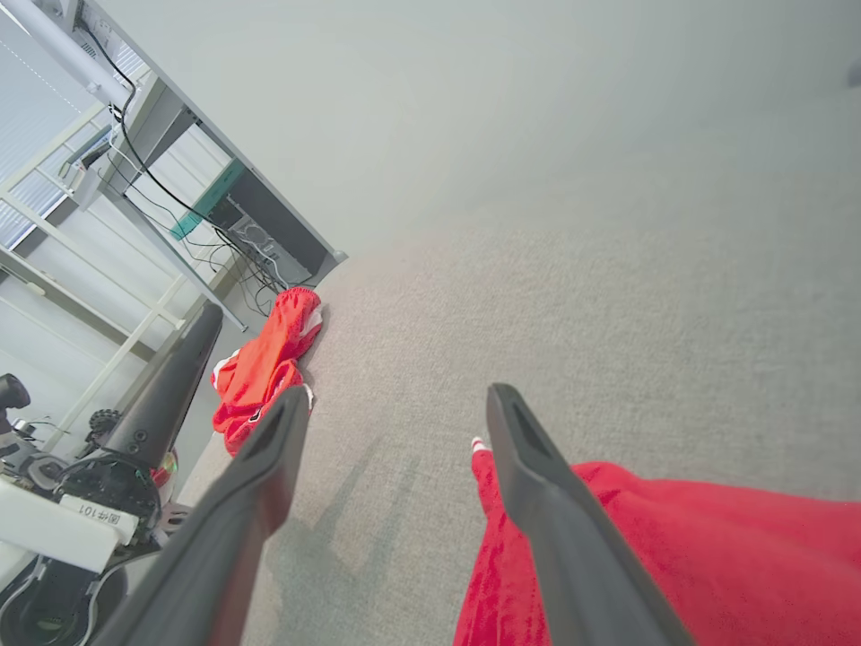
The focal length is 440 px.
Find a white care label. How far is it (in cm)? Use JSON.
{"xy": [124, 521], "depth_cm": 18.2}
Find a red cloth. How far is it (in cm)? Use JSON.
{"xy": [781, 568], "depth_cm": 12.1}
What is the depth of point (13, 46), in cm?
174.7
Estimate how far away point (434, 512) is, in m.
0.25
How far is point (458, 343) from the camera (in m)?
0.33
